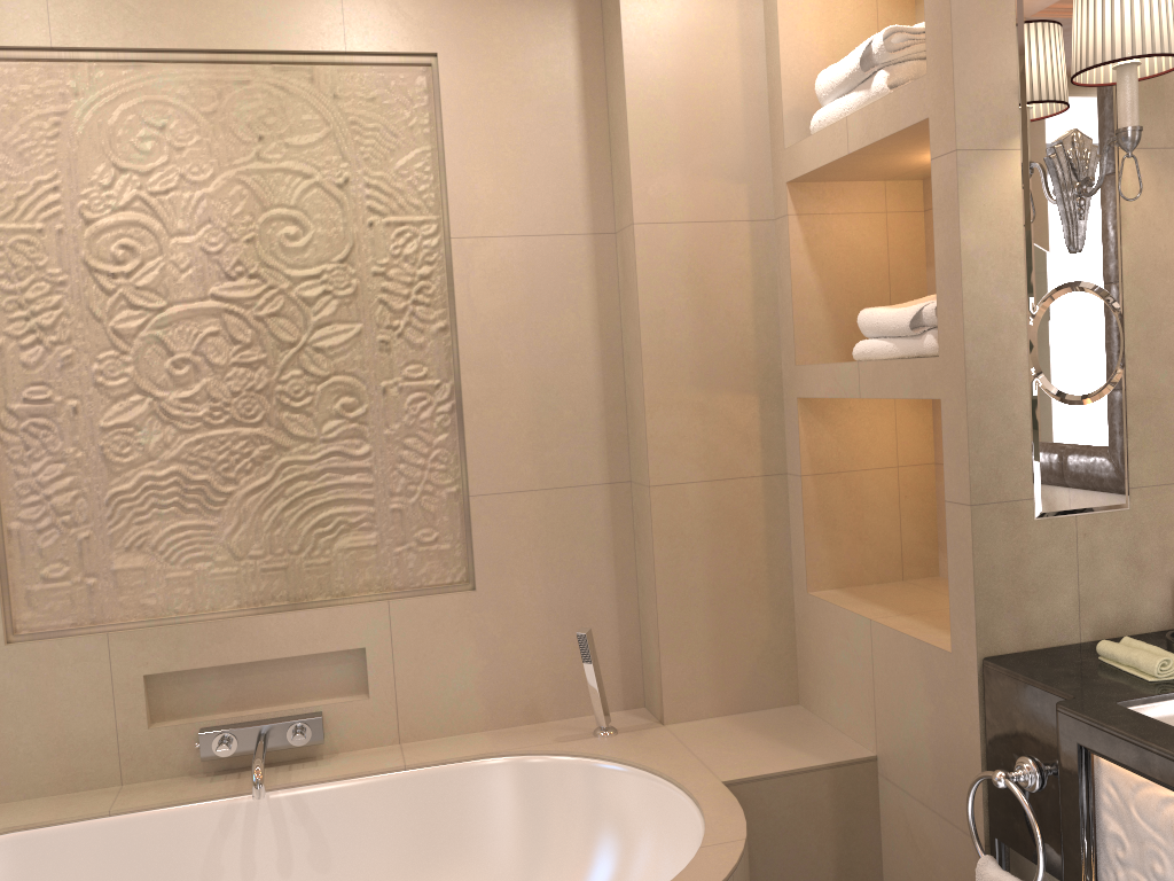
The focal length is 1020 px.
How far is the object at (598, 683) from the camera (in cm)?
247.3
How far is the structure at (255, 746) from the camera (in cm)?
231.8
